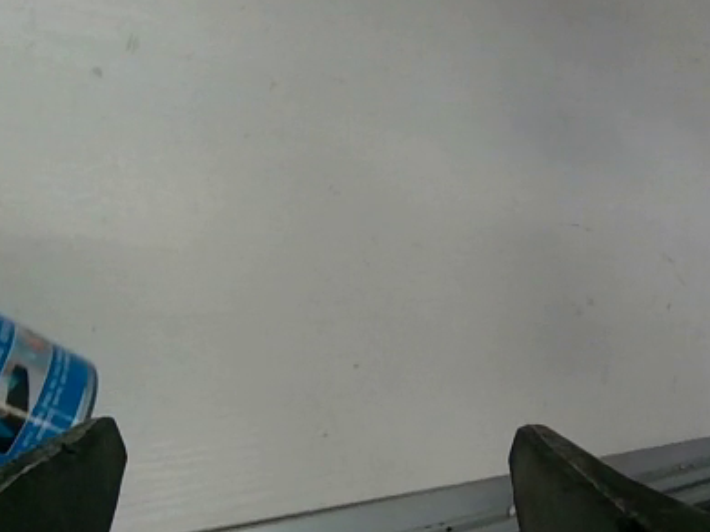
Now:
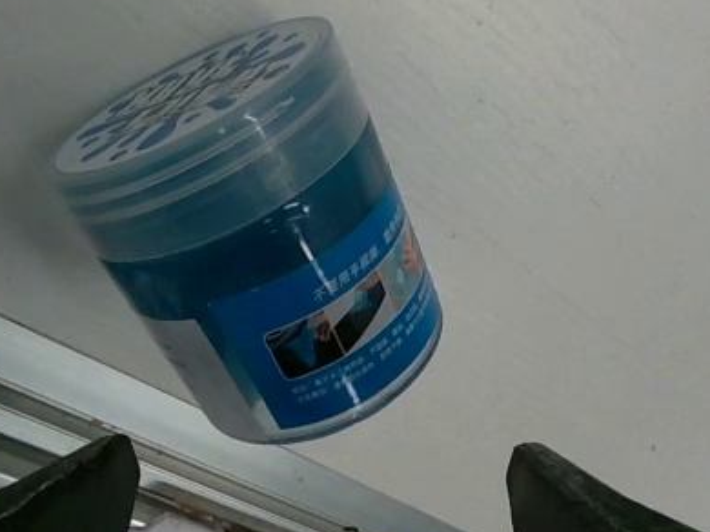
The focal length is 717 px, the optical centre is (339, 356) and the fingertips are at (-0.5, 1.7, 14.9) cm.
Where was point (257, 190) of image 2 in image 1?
out of view
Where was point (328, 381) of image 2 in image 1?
[31, 437]
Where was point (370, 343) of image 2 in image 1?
[39, 400]
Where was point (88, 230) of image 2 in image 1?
out of view
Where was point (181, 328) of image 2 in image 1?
out of view
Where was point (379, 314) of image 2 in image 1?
[31, 381]
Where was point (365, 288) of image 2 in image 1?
[8, 373]
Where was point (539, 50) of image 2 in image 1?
[50, 194]
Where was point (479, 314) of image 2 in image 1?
[155, 367]
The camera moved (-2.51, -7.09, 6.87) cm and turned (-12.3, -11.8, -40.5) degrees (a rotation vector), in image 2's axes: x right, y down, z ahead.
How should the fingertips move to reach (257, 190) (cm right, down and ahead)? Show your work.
Same point in image 1: out of view, so can't triangulate
Depth ≈ 12.1 cm
Right of the camera = (x − centre x) × depth ÷ focal length = (257 − 339) × 12.1 ÷ 717 = -1.4 cm
Down from the camera = (y − centre y) × depth ÷ focal length = (190 − 356) × 12.1 ÷ 717 = -2.8 cm
From the fingertips = (right, down, depth) − fingertips = (-1.4, -2.8, 12.1) − (-0.5, 1.7, 14.9) = (-0.9, -4.5, -2.8) cm
Would closing now pinch that exact spot? no
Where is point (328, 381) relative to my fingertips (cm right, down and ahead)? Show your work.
Same point in image 1: (31, 437)
Lens distortion: small
Without the rotation = (31, 437) rotated by (12.3, 11.8, 40.5) degrees = (249, 131)
Parallax in y = 131 − 381 = -250 px
Pixels from centre = 131 − 356 = -225 px
Depth = (focal length × move down − pixels from centre × move ahead) ÷ parallax = (717 × (-7.09) − (-225) × 6.87) ÷ (-250) = (-5083.53 − (-1545.75)) ÷ (-250) = -3537.78 ÷ (-250) = 14.2 cm
Right of the camera = (x − centre x) × depth ÷ focal length = (328 − 339) × 14.2 ÷ 717 = -0.2 cm
Down from the camera = (y − centre y) × depth ÷ focal length = (381 − 356) × 14.2 ÷ 717 = 0.5 cm
From the fingertips = (right, down, depth) − fingertips = (-0.2, 0.5, 14.2) − (-0.5, 1.7, 14.9) = (0.3, -1.2, -0.7) cm
Would closing now pinch that exact spot? maybe
